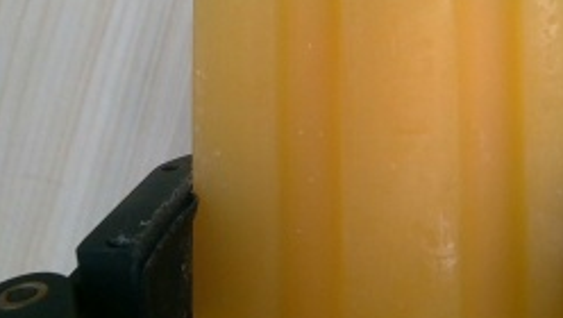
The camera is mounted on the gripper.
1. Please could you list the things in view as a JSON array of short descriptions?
["yellow-orange ridged object", "dark gripper part", "pale streaked surface"]
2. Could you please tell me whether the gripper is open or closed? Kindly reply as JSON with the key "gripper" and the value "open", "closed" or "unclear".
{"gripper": "unclear"}
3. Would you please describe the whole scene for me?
A yellow-orange object with vertical ridges and a slightly translucent look fills most of the view from the middle to the right. At the lower left is a dark, worn mechanical part that looks like a gripper finger. Behind it is a pale surface with light brown streaks.
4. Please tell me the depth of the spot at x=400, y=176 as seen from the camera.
7.5 cm
